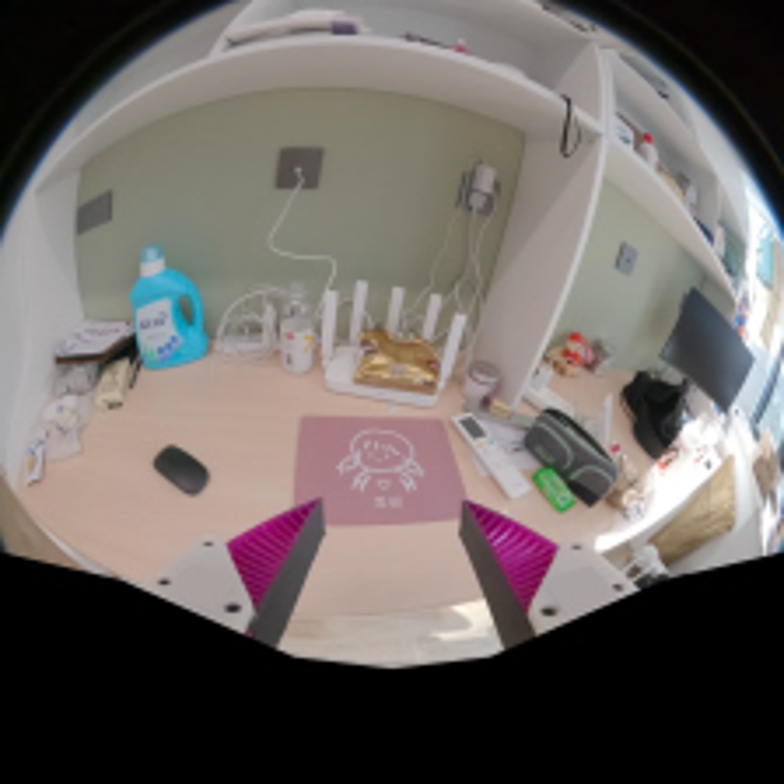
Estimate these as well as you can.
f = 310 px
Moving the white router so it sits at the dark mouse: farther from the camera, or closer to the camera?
Closer.
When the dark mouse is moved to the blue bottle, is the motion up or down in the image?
Up.
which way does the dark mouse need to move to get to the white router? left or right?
Right.
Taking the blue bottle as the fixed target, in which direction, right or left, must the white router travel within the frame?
Left.
